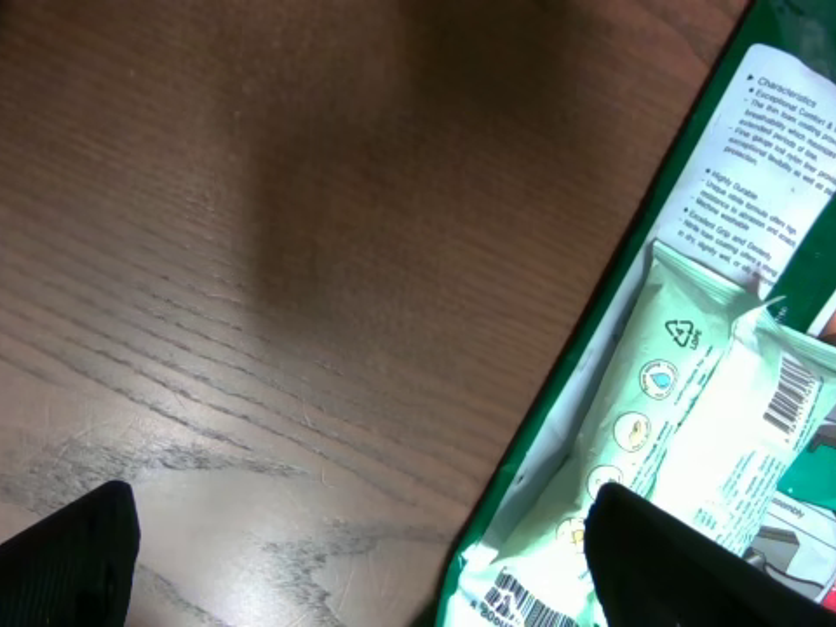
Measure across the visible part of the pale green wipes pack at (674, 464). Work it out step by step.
Actual size: about 6.8 cm
Endpoints: (586, 415), (761, 512)
Size in the image = sqrt((761 - 586)^2 + (512 - 415)^2) = 200 px
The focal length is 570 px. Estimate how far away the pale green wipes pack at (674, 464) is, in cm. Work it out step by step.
Depth = focal length * actual size / size in the image = 570 * 6.8 / 200 = 19.4 cm
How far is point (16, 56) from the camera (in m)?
0.177
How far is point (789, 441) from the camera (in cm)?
18.7
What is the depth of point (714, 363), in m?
0.182
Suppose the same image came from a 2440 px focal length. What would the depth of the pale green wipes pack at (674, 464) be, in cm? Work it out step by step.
Depth = focal length * actual size / size in the image = 2440 * 6.8 / 200 = 83.0 cm
